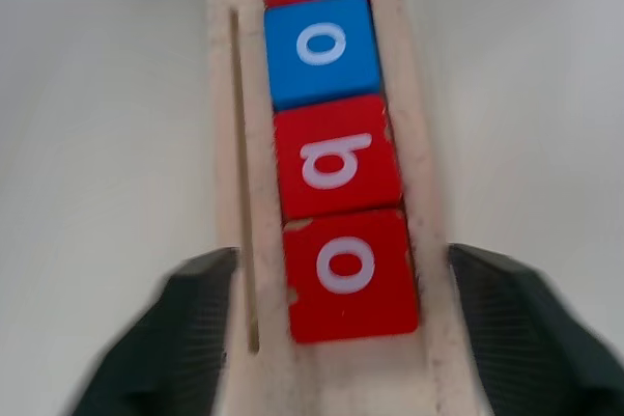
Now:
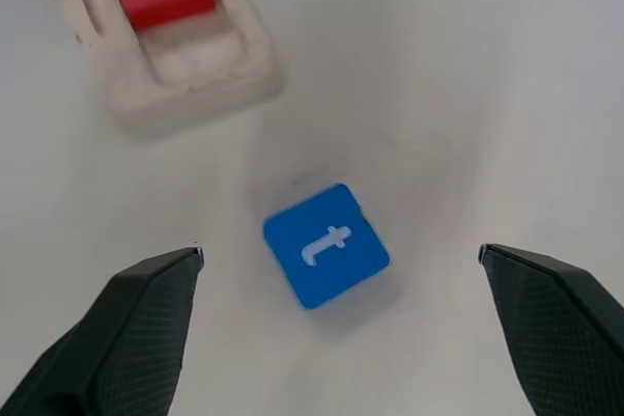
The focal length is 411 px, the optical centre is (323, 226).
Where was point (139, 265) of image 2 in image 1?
on the gripper
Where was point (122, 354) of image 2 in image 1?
on the gripper
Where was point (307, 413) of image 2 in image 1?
out of view
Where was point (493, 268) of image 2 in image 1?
on the gripper
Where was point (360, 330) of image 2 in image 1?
out of view
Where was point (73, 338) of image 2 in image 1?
on the gripper
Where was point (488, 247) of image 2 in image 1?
on the gripper
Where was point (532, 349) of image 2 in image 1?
on the gripper
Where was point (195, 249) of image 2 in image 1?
on the gripper
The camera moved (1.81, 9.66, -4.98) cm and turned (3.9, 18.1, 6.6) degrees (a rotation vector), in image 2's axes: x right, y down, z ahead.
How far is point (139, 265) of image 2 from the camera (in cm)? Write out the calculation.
Same point in image 1: it moves with the camera, so can't triangulate
Depth by eye ≈ 8.4 cm
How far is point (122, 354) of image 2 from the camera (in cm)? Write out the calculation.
Same point in image 1: it moves with the camera, so can't triangulate
Depth by eye ≈ 6.2 cm
